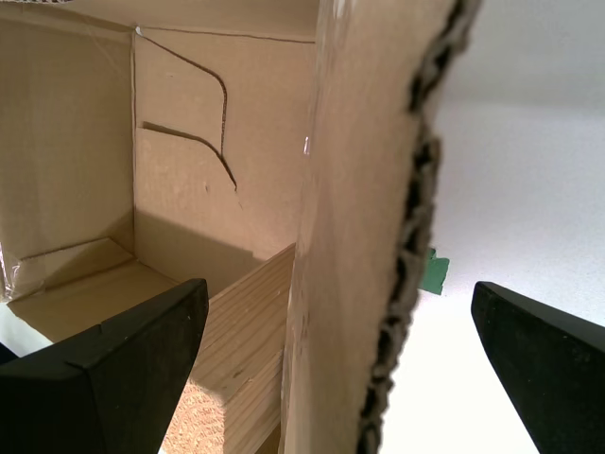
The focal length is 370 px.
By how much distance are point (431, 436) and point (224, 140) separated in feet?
0.78

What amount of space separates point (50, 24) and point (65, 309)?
0.622 ft

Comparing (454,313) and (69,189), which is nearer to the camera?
(454,313)

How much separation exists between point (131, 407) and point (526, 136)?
0.18m

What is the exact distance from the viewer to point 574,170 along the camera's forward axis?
163mm

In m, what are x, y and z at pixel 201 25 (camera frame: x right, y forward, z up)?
(-0.068, 0.230, 0.129)

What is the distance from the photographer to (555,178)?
0.17 meters

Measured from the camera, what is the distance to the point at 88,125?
26.6cm

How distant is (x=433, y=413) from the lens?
22.9 centimetres

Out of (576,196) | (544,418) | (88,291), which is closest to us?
(544,418)

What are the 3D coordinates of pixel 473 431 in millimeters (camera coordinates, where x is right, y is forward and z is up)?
(98, 218, -121)

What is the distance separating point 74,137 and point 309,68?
0.18m

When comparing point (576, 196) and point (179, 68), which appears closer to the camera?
point (576, 196)

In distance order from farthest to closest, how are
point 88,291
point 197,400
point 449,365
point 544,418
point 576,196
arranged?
point 88,291, point 449,365, point 576,196, point 197,400, point 544,418

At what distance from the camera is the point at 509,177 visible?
177 mm

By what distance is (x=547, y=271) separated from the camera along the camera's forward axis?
0.18 metres

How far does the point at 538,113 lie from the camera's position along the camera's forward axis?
0.17 metres

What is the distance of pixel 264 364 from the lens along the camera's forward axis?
0.12 meters

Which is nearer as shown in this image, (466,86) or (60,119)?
(466,86)

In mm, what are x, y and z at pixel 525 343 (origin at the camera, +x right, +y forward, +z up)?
(50, 85, -26)

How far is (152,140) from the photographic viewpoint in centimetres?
28.7

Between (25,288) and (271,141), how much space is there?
8.14 inches

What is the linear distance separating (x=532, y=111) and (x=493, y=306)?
115 mm
